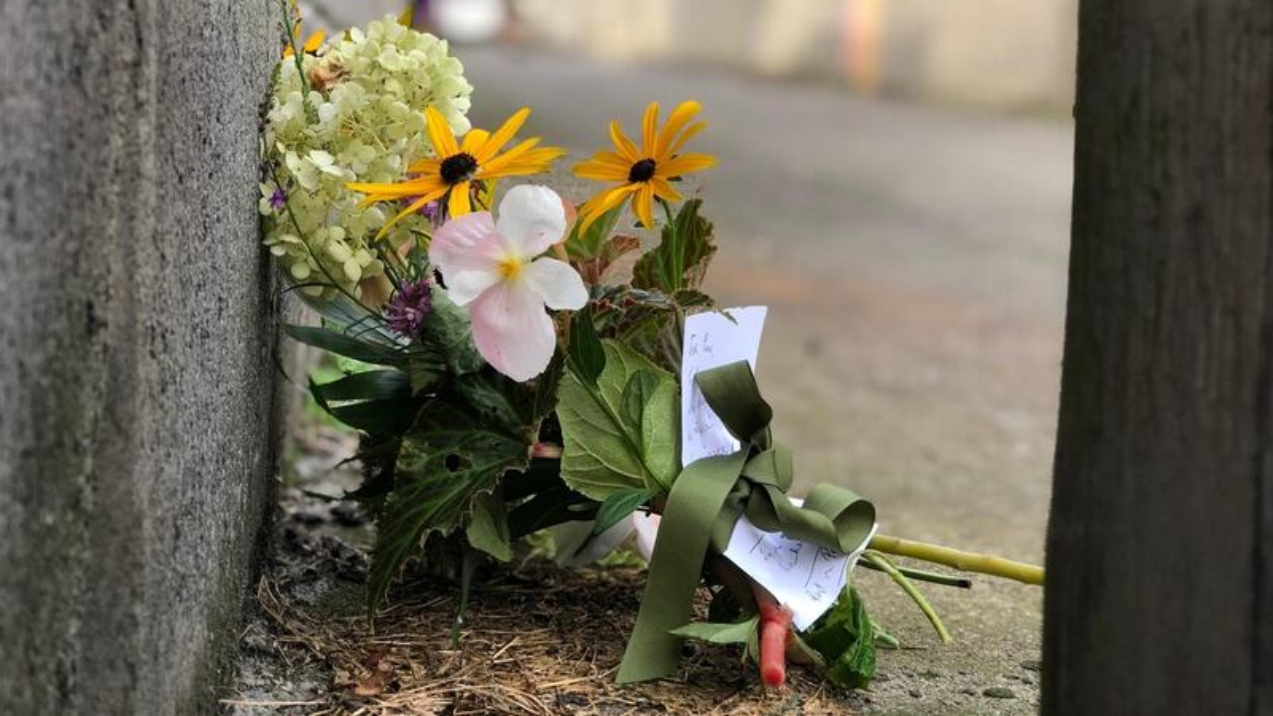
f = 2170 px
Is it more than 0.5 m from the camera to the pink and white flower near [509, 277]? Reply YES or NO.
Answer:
YES
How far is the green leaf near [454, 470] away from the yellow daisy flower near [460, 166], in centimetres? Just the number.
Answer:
12.8
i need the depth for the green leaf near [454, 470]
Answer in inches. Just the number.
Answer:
36.2
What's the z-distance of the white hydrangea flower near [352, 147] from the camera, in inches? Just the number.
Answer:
36.5
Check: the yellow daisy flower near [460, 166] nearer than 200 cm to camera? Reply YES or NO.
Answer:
YES
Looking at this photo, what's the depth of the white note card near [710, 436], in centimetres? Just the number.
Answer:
94.4
